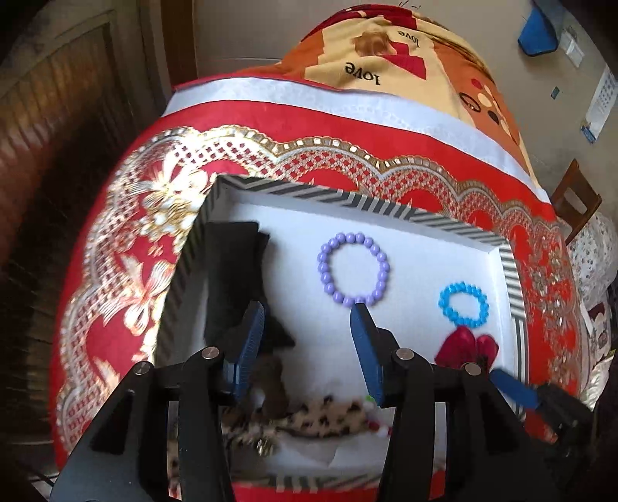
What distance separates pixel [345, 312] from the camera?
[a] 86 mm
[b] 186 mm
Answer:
[b]
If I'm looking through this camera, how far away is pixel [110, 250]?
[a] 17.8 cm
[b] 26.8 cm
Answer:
[a]
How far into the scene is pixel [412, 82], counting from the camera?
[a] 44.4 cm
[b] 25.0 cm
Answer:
[b]
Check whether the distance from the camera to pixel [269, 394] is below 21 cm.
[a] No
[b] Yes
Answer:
[b]
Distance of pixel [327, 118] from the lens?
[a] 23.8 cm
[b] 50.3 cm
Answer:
[a]
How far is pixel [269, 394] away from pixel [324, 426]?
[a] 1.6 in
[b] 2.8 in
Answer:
[a]
